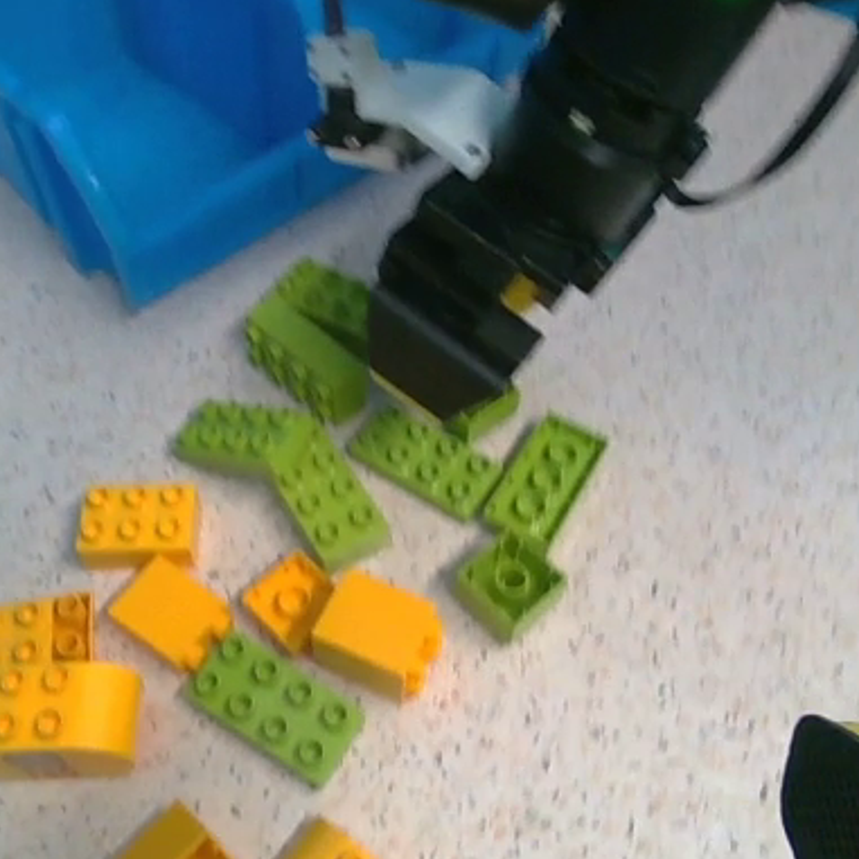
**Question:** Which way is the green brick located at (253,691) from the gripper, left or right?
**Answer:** Should be left.

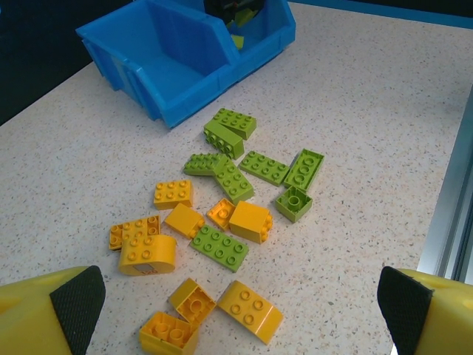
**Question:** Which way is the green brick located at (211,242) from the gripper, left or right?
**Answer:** Should be left.

